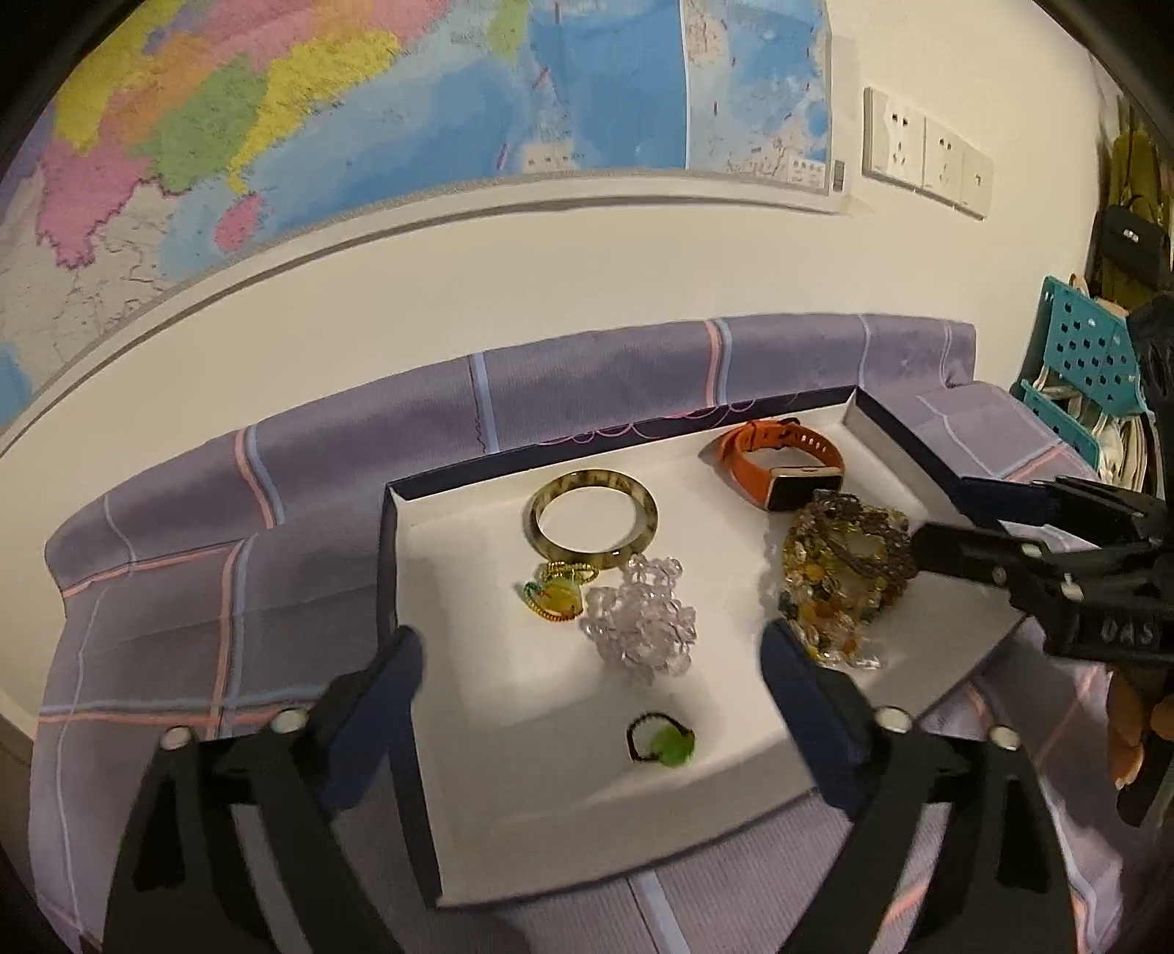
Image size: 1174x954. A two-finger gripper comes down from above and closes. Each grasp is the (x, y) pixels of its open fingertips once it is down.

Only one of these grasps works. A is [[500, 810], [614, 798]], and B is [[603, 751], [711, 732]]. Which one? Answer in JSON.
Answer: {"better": "B", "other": "misses"}

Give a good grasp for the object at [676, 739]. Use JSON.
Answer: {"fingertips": [[566, 749], [748, 737]]}

